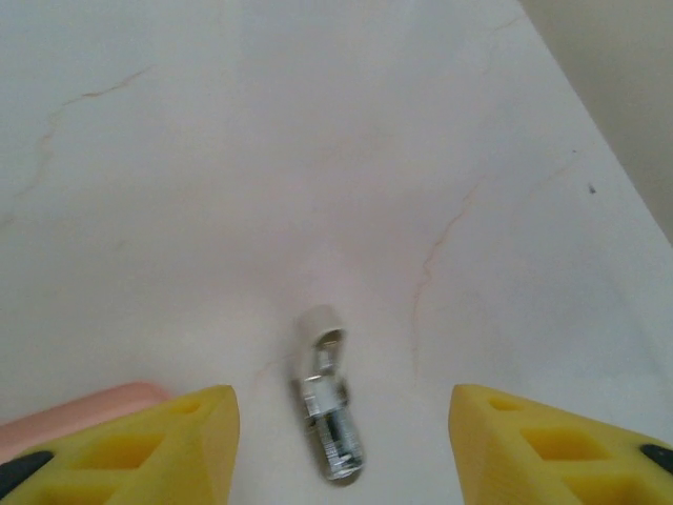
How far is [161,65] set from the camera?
0.959 feet

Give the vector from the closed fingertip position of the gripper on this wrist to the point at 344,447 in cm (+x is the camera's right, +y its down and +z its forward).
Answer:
(0.2, 7.4, 13.6)

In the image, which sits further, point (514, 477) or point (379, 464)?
point (379, 464)

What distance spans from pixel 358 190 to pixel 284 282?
0.091 m

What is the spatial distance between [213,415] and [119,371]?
175 millimetres

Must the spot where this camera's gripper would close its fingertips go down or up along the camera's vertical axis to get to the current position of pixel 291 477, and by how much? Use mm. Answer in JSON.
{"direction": "down", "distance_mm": 92}

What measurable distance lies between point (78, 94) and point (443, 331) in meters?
0.292

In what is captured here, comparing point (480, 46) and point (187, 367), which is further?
point (480, 46)

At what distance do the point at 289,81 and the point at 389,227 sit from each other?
0.456 ft

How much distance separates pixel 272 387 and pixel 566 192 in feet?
1.029

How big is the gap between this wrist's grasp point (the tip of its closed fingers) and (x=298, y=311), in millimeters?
172

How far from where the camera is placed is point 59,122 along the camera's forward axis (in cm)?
25.6

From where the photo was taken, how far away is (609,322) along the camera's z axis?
0.342 metres

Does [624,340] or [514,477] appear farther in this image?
[624,340]

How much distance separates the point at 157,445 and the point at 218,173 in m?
0.231

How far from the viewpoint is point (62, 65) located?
26.9cm

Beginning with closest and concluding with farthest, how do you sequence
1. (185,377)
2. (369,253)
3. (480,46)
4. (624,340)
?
(185,377), (369,253), (624,340), (480,46)

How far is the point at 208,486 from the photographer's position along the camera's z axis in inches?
2.98

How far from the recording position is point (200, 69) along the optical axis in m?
0.301

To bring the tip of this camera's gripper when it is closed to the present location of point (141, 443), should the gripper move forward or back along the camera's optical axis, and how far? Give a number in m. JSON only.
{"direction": "back", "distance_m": 0.022}

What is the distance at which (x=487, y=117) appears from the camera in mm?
379

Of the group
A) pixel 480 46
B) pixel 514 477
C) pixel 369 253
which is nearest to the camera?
pixel 514 477

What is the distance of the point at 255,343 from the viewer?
249 mm

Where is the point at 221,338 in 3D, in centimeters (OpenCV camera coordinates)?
(-6.8, 5.1, 24.4)

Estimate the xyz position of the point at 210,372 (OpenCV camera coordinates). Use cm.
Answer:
(-7.2, 6.9, 23.6)

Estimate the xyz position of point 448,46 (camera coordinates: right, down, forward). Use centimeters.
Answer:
(10.7, -19.7, 39.5)

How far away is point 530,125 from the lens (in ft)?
1.292
